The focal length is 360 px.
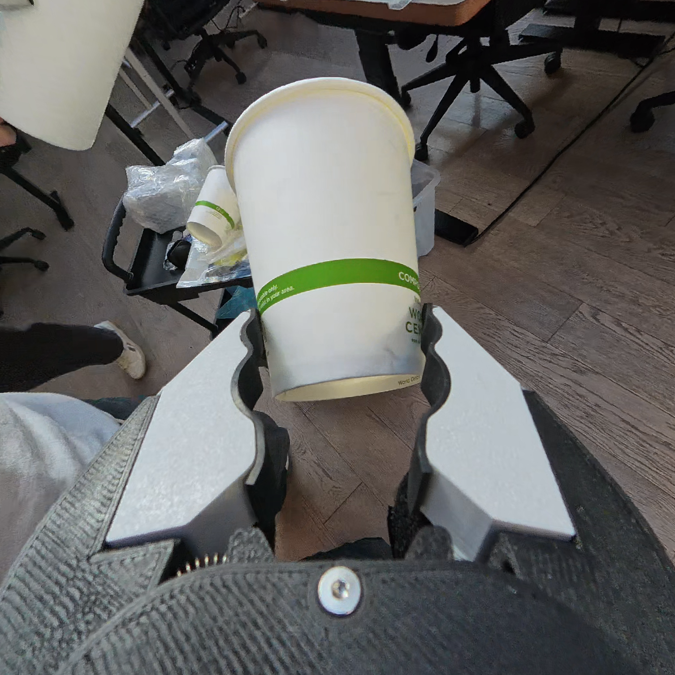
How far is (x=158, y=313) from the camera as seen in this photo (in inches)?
69.02

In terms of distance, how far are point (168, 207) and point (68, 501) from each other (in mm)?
755

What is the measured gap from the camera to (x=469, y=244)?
1276 millimetres

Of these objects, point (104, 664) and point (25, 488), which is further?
point (25, 488)

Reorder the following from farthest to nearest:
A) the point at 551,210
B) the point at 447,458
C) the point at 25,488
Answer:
the point at 551,210 > the point at 25,488 > the point at 447,458

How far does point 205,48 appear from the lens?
8.519ft

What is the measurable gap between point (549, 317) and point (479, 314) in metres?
0.20

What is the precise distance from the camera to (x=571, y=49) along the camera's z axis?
1497 mm

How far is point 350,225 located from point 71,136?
32.1 cm

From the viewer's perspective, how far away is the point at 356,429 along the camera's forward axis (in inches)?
44.65

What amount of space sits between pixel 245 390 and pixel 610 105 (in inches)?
71.48

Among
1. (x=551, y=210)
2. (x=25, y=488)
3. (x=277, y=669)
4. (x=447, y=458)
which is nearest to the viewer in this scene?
(x=277, y=669)

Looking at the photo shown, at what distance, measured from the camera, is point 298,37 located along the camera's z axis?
2.52 meters

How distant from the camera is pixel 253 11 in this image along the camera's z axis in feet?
9.97

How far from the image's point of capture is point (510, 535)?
0.197ft

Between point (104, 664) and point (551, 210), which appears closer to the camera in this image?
point (104, 664)

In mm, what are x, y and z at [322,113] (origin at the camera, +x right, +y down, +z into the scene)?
(-5, -79, 128)

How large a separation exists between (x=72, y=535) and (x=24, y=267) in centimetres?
321.0

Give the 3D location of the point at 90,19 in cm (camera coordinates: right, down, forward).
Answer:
(-17.6, -22.8, 26.5)

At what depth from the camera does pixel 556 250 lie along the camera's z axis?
45.08 inches

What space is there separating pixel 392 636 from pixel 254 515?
0.123 feet

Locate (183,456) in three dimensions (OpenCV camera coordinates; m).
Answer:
(-0.032, 0.024, 0.075)
